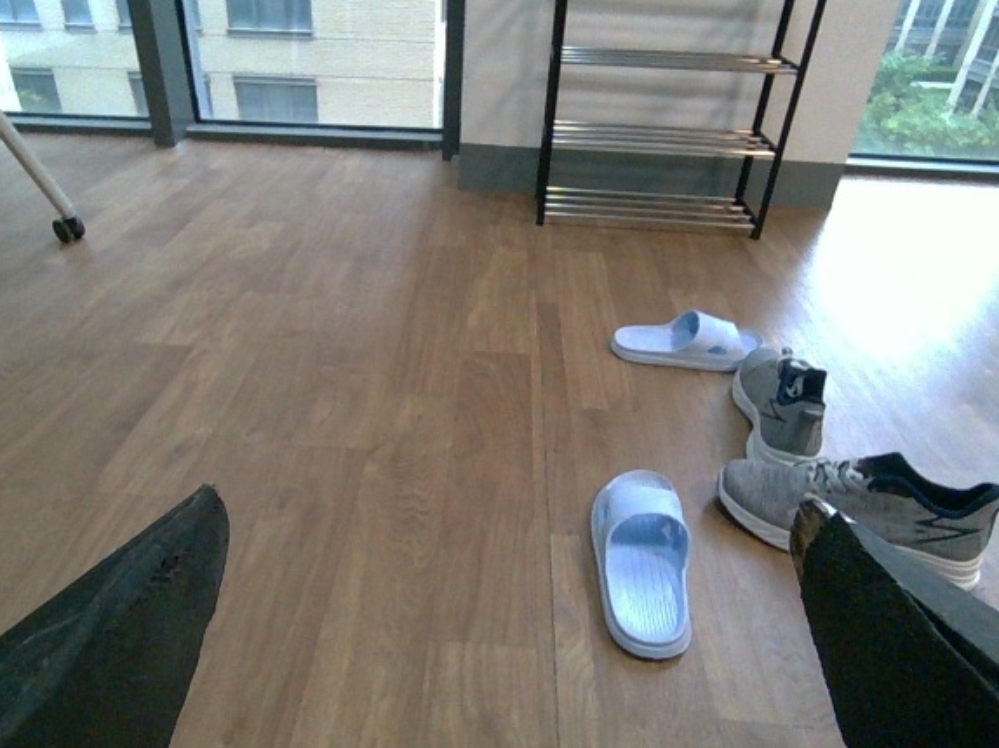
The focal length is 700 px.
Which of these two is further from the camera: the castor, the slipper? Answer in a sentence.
The castor is the farther one.
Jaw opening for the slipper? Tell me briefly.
Maybe 3.8 inches.
